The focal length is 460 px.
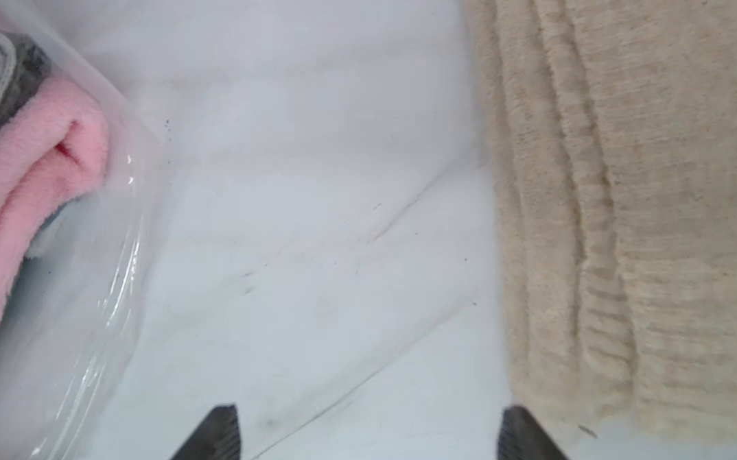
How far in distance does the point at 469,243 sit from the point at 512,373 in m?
0.055

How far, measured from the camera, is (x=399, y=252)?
22.8 centimetres

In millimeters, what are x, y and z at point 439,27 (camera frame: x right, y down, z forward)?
(37, -98, 229)

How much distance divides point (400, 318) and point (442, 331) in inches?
0.80

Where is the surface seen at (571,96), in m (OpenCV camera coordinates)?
(0.081, -0.050, 0.178)

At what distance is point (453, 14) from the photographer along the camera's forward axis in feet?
0.747

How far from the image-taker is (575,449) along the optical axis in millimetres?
210

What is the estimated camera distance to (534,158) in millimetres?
181

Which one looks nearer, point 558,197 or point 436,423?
point 558,197

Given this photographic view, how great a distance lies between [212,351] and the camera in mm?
246

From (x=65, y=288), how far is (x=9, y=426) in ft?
0.250

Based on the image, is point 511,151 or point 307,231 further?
point 307,231

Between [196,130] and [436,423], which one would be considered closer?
[436,423]

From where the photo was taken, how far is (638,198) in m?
0.173

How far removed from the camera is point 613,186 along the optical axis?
0.174m

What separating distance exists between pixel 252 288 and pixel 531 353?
0.452ft

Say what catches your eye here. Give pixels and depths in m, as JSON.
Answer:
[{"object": "bag", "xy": [10, 223], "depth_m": 0.227}]

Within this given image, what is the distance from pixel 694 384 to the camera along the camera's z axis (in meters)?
0.167
